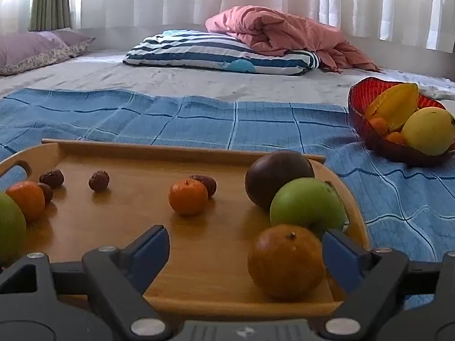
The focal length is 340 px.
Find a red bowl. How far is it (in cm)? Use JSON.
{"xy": [368, 89], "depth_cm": 59.5}
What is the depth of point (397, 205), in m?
0.34
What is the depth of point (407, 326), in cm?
5.3
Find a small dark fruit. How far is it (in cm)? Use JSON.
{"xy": [209, 182], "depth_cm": 33.2}
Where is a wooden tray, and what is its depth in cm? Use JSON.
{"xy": [204, 279], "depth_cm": 23.4}
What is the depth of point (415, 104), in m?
0.52
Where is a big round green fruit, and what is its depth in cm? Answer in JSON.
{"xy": [306, 202], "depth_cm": 25.0}
